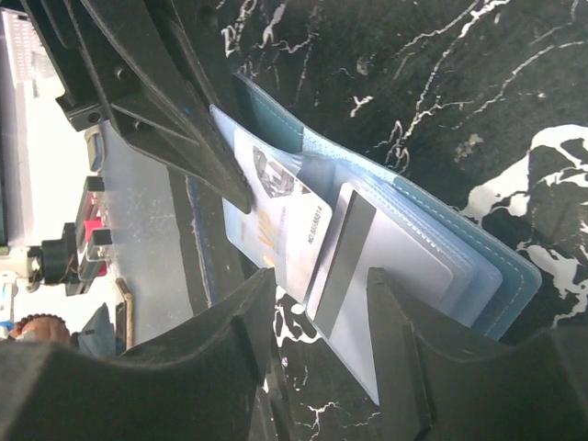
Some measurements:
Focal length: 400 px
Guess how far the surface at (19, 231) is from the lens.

201.8 cm

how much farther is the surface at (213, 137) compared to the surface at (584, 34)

6.0 cm

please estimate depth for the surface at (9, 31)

82.4 cm

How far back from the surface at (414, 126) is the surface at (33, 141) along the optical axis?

199.4 cm

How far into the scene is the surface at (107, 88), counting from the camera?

18.2 cm

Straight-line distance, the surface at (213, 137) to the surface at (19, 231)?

225.2 cm

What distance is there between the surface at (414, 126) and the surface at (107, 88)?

13.5 cm

